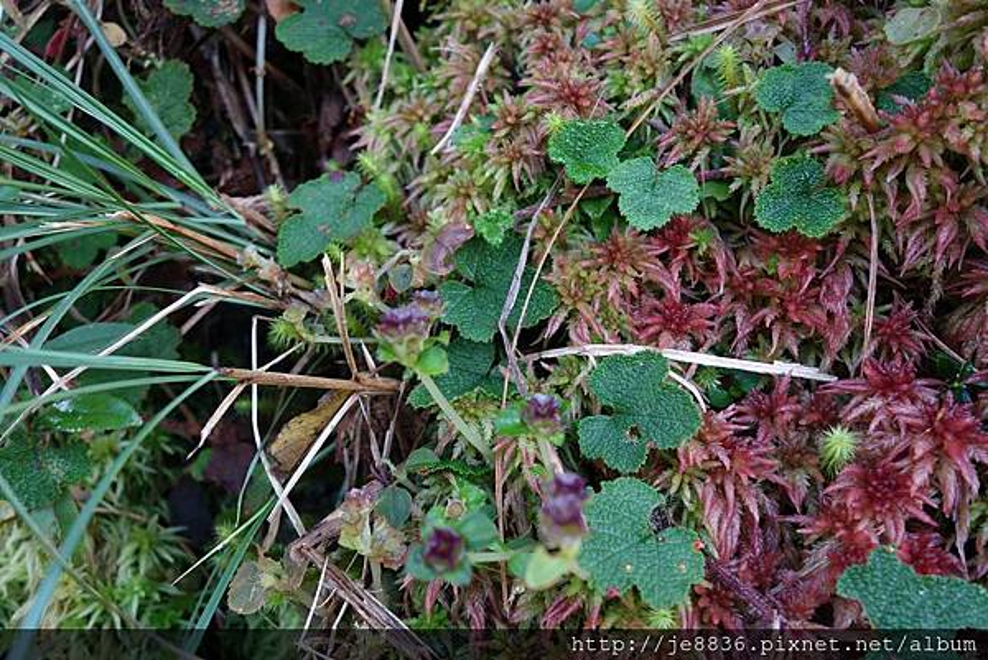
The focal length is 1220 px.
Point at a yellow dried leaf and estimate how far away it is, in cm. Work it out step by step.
Location: (303, 433)
Edge pixels: (275, 468), (341, 392)
Size in the image = √((341 - 275)² + (468 - 392)²) = 101 px
Physical size ≈ 2.8 cm
Distance = focal length · physical size / size in the image = 1220 · 2.8 / 101 = 33.8 cm
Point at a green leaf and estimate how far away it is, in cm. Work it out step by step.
Location: (638, 547)
Edge pixels: (593, 497), (685, 599)
Size in the image = √((685 - 593)² + (599 - 497)²) = 137 px
Physical size ≈ 3.4 cm
Distance = focal length · physical size / size in the image = 1220 · 3.4 / 137 = 30.3 cm
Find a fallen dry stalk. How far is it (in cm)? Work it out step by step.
Location: (687, 357)
Edge pixels: (522, 357), (835, 377)
Size in the image = √((835 - 522)² + (377 - 357)²) = 314 px
Physical size ≈ 8.5 cm
Distance = focal length · physical size / size in the image = 1220 · 8.5 / 314 = 33.0 cm
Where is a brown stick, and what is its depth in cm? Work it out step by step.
Location: (855, 99)
Edge pixels: (835, 71), (876, 129)
Size in the image = √((876 - 835)² + (129 - 71)²) = 71 px
Physical size ≈ 1.8 cm
Distance = focal length · physical size / size in the image = 1220 · 1.8 / 71 = 30.9 cm
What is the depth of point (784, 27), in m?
0.356
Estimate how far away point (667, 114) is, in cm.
35.7
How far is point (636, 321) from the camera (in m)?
0.337
